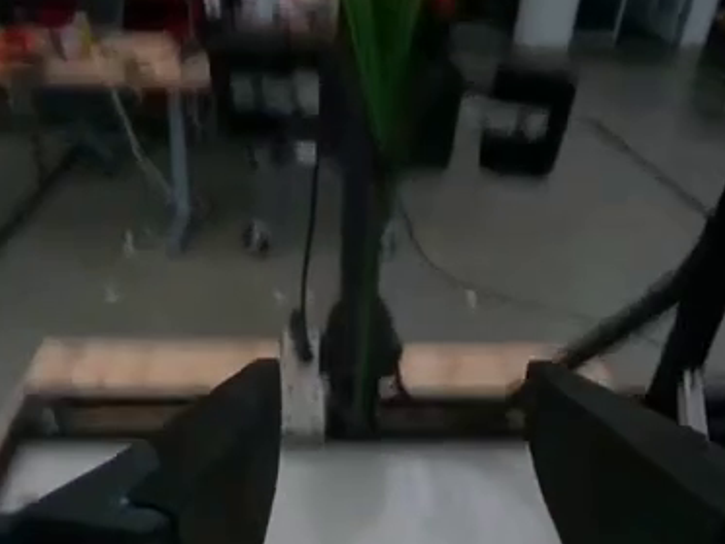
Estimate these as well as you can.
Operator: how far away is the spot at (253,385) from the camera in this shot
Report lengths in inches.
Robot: Looks like 3.6 inches.
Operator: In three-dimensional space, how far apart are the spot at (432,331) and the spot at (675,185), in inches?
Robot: It comes to 95.5 inches.
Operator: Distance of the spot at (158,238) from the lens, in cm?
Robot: Close to 301.6 centimetres.
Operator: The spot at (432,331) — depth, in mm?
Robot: Its depth is about 2504 millimetres.
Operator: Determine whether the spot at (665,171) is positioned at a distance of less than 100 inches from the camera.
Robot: Nope.
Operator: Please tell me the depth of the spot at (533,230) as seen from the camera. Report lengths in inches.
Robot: The spot at (533,230) sits about 131.6 inches away.
